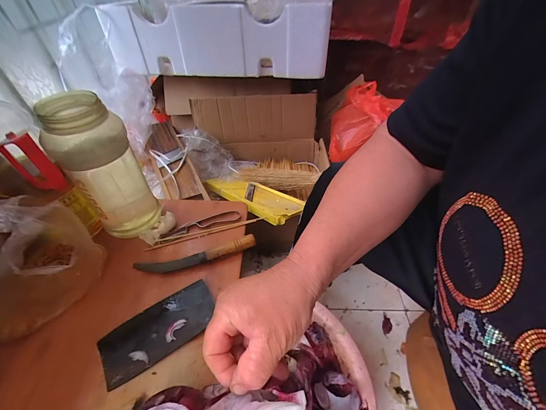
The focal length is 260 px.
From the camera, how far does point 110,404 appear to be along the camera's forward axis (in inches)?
13.41

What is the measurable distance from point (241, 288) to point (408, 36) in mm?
1391

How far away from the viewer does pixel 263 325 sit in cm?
20.1

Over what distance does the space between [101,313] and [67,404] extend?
0.380 feet

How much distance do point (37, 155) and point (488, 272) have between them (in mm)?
556

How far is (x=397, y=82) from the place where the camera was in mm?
1320

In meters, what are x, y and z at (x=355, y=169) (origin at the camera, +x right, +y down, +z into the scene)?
(0.091, -0.039, 0.285)

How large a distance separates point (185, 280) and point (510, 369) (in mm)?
422

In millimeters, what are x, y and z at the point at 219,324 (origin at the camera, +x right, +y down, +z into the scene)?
(-45, 100, 215)

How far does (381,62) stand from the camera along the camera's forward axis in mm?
1311

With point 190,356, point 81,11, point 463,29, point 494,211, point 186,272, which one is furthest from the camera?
point 463,29

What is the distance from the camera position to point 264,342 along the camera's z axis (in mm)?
197

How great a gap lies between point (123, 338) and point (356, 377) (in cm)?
38.7

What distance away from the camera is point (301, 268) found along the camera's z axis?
233 millimetres

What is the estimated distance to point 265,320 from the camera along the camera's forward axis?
0.202m

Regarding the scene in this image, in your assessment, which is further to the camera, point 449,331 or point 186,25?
point 186,25

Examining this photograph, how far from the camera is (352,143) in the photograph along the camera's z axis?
2.025ft

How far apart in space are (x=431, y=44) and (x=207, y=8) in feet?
3.591

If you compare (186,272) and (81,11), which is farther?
(81,11)

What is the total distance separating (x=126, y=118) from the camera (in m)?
0.747

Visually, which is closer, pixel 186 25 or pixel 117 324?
pixel 117 324

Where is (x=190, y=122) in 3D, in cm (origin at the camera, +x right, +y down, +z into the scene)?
(-26.7, -26.7, 84.3)

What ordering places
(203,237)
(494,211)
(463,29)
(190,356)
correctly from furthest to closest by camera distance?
(463,29)
(203,237)
(190,356)
(494,211)
